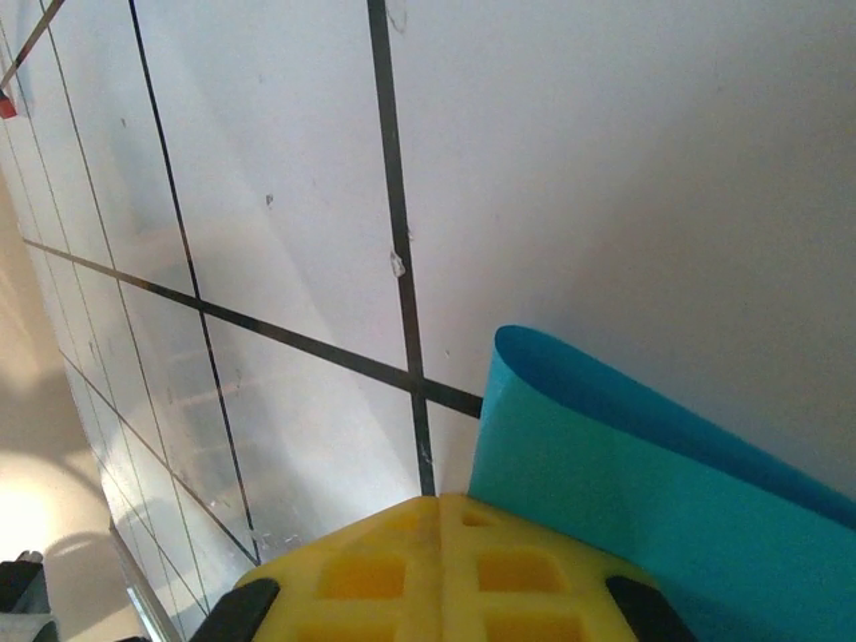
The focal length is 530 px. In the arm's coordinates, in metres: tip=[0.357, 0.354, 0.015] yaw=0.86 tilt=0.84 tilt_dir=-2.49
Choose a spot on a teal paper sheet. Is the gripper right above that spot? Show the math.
Teal paper sheet: pixel (746, 542)
Where the gripper would land: (448, 515)
Offset right in the picture: about 0.046 m
Offset up in the picture: about 0.023 m (measured parallel to the ground, though from here the point appears below the landing spot)
Picture right, in the arm's axes = (cos(yaw), sin(yaw)) = (cos(0.86), sin(0.86)) = (0.652, 0.758)
Picture up, in the arm's axes = (-sin(yaw), cos(yaw)) = (-0.758, 0.652)
Move = offset right * picture right + offset up * picture up = 0.046 * (0.652, 0.758) + 0.023 * (-0.758, 0.652) = (0.013, 0.050) m
Goal = tip + move = (0.357, 0.354) + (0.013, 0.050) = (0.370, 0.404) m
Length of the move = sqrt(0.013^2 + 0.050^2) = 0.052 m
Lined up (within 0.02 m)? 0.052 >= 0.02, so no
